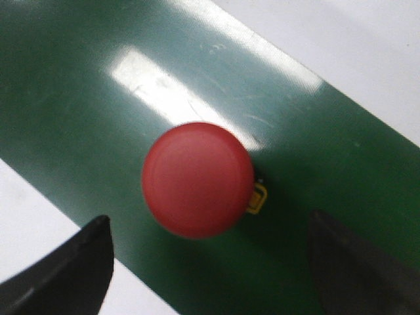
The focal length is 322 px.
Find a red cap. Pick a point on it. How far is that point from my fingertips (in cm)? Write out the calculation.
Where the fingertips would meet: at (216, 238), depth ≈ 11.7 cm
Red cap: at (197, 178), depth ≈ 11.1 cm
Ahead = object depth - fingertip depth = 11.1 - 11.7 = -0.6 cm
Right of the fingertips ≈ -0.7 cm
Down from the fingertips ≈ -2.2 cm
Distance = sqrt(ahead^2 + right^2 + down^2) = sqrt((-0.6)^2 + (-0.7)^2 + (-2.2)^2) = 2.4 cm
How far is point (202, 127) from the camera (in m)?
0.12
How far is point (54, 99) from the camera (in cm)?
19.4
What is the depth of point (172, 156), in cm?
11.3
